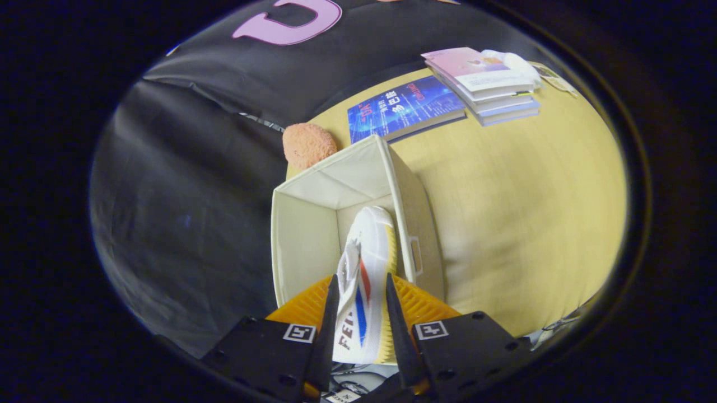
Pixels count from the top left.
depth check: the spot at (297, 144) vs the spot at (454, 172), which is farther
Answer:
The spot at (297, 144).
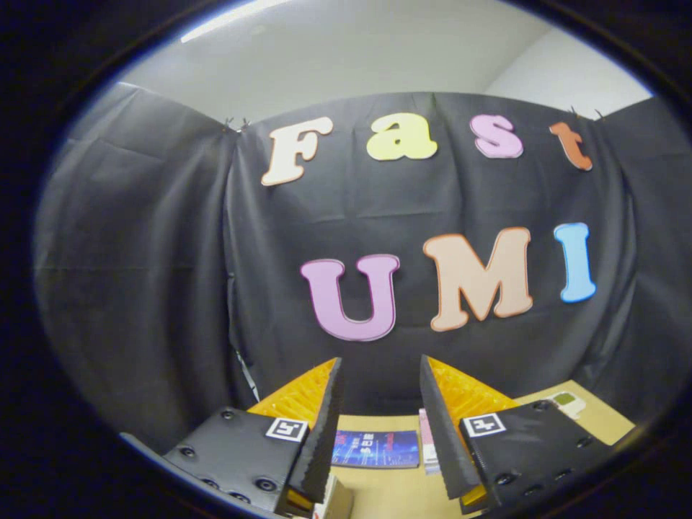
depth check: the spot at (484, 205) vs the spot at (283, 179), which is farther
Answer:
The spot at (283, 179).
